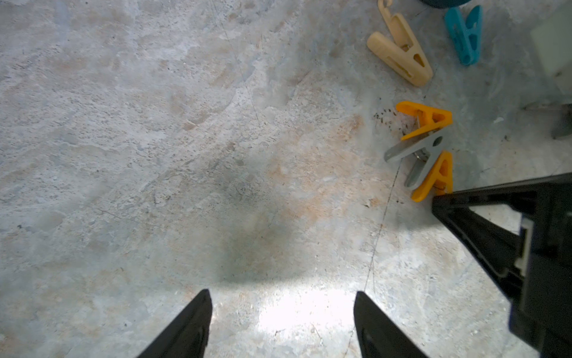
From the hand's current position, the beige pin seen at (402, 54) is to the right.
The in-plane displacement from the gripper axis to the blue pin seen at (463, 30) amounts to 6 inches right and 5 inches up.
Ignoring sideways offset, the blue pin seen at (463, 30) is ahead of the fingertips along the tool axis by 6 inches.
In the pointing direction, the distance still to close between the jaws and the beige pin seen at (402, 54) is 5 inches.
